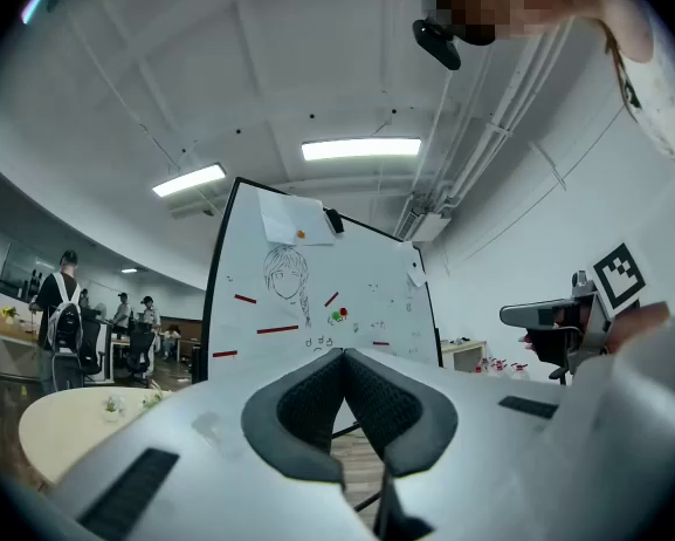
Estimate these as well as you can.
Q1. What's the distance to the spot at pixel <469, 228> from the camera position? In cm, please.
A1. The spot at pixel <469, 228> sits about 267.4cm away.

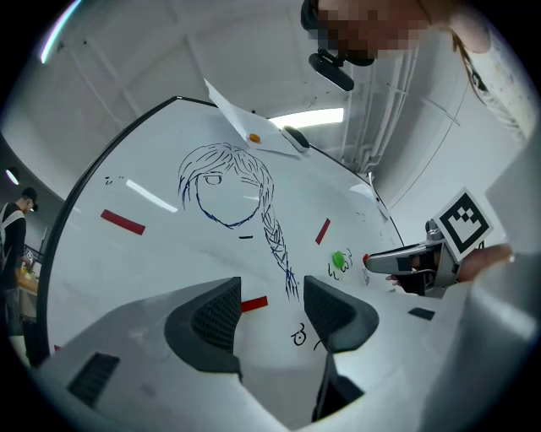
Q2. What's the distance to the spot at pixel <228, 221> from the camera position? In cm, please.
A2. The spot at pixel <228, 221> sits about 15.3cm away.

